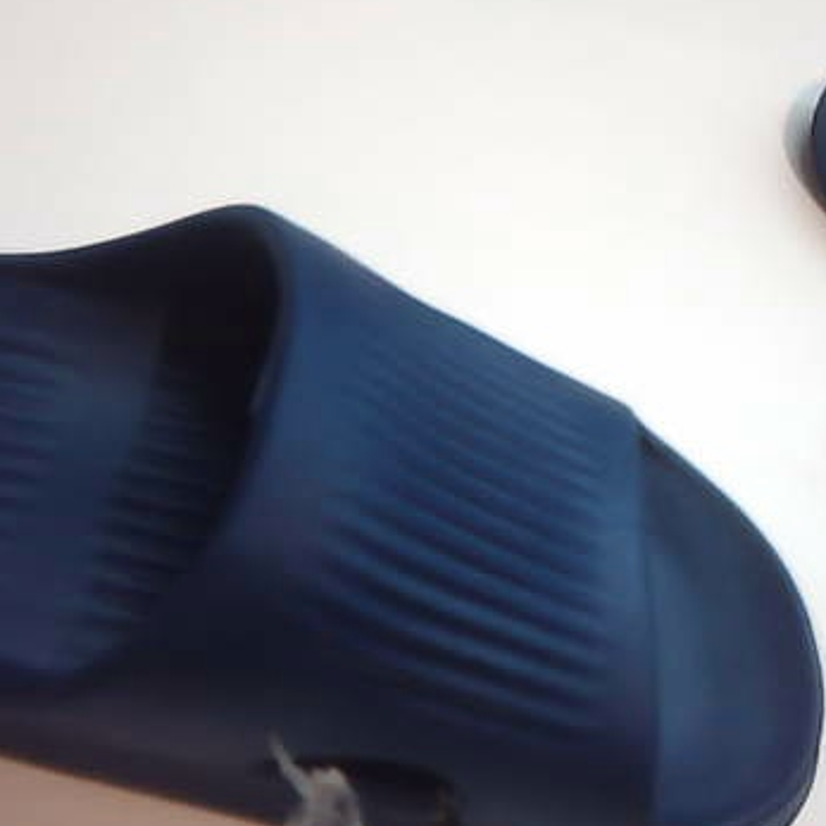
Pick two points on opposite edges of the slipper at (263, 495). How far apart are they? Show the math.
Physical size ≈ 11.0 cm
Opposite edges: (192, 797), (323, 243)
Size in pixels = √((323 - 192)² + (797 - 243)²) = 569 px
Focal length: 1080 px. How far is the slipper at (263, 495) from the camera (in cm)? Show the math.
Distance from the camera = focal length · physical size / size in pixels = 1080 · 11.0 / 569 = 20.9 cm
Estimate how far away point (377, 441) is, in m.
0.19
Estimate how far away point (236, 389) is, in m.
0.23
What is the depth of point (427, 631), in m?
0.18
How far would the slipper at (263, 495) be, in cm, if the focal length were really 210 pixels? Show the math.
Distance from the camera = focal length · physical size / size in pixels = 210 · 11.0 / 569 = 4.1 cm
